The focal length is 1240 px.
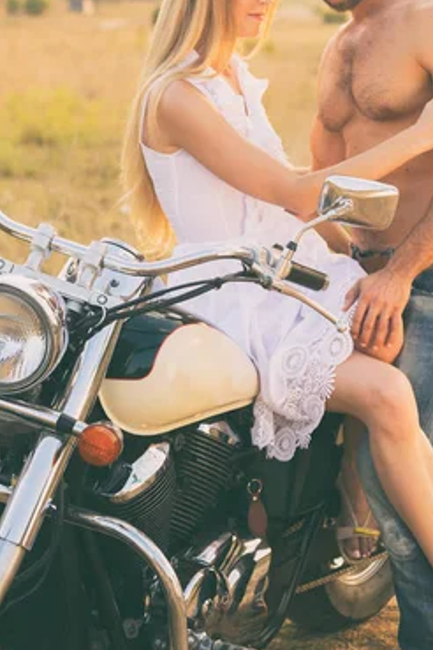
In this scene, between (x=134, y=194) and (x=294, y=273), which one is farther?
(x=134, y=194)

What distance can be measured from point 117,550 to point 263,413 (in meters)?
0.53

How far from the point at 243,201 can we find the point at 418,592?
1.29m

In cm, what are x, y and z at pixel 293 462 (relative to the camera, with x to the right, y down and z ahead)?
(22, 39, 357)

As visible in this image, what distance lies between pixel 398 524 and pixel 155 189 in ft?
4.06

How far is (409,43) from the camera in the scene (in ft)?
12.8

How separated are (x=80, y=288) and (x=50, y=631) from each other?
0.90 meters

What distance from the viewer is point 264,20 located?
3.82 m

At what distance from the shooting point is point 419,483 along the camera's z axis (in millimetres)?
3542

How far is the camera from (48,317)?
2708mm

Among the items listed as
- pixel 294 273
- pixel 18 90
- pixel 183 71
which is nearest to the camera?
pixel 294 273

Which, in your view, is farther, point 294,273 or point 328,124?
point 328,124

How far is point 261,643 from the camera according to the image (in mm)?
3662

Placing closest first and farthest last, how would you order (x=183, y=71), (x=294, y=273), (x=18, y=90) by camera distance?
(x=294, y=273) < (x=183, y=71) < (x=18, y=90)

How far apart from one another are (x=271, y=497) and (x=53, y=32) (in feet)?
134

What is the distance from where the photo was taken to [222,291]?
3567 millimetres

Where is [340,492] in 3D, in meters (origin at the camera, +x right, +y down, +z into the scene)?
(0.39, 0.52, 3.86)

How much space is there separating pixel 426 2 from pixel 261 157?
0.84m

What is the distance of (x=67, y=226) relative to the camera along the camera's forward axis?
11159 mm

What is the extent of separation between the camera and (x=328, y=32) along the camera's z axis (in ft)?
204

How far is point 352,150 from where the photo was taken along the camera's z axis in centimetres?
418

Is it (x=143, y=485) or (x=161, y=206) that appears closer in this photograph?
(x=143, y=485)

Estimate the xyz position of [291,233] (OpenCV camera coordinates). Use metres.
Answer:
(0.23, -0.28, 3.84)
